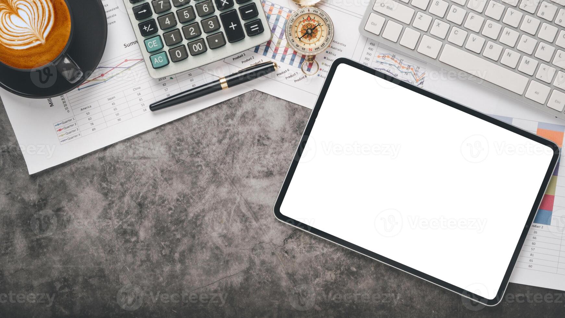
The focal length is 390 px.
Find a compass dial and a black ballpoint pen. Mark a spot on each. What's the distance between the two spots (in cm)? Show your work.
Compass dial: pixel (309, 30), depth ≈ 40.0 cm
Black ballpoint pen: pixel (217, 84), depth ≈ 40.3 cm
Difference in the image plane ≈ 11.1 cm
Depth difference = 40.3 - 40.0 = 0.3 cm
Total distance = sqrt(difference in the image plane^2 + depth difference^2) = sqrt(11.1^2 + 0.3^2) = 11.1 cm
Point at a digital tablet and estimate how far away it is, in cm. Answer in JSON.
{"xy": [416, 180], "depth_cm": 38.2}
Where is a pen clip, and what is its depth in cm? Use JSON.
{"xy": [260, 64], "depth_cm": 40.6}
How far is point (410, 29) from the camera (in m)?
0.385
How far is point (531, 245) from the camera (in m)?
0.417
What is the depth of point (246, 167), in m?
0.420
